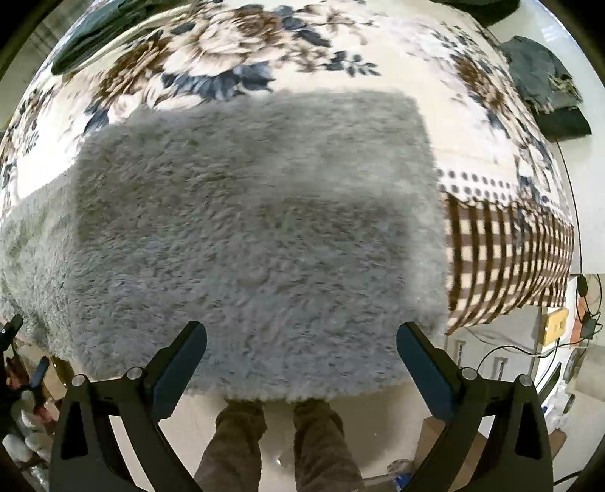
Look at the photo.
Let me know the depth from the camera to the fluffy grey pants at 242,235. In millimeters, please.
~140 mm
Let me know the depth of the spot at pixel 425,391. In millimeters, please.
~68 mm
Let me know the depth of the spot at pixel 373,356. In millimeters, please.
~144 mm
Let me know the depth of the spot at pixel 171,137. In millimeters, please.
~128 mm
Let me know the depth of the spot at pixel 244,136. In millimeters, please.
~131 mm
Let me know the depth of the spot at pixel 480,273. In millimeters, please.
~214 mm
